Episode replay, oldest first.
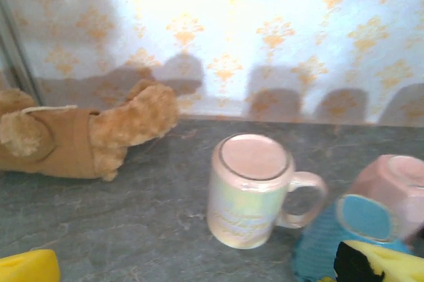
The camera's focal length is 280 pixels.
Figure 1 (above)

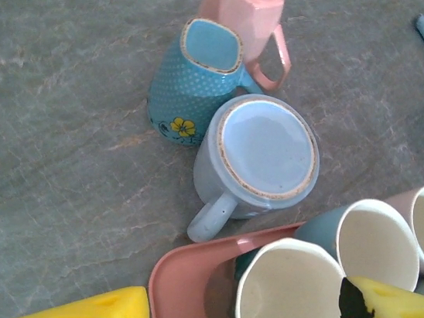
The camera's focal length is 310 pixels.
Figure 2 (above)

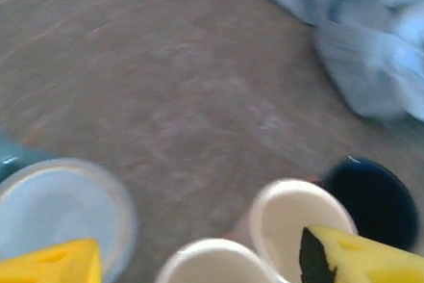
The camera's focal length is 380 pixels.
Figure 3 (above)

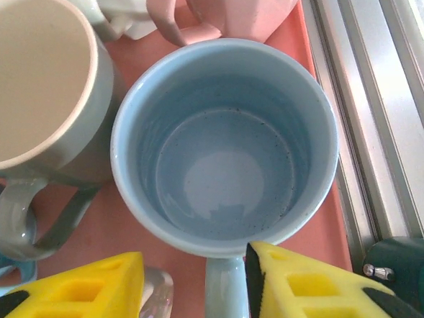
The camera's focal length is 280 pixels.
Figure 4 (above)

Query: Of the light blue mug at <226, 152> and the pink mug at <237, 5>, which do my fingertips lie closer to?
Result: light blue mug
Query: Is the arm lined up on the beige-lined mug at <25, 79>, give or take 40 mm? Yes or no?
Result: No
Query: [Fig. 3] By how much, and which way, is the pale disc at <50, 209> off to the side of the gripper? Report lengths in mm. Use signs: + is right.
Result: -102
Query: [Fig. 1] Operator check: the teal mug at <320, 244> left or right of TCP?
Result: right
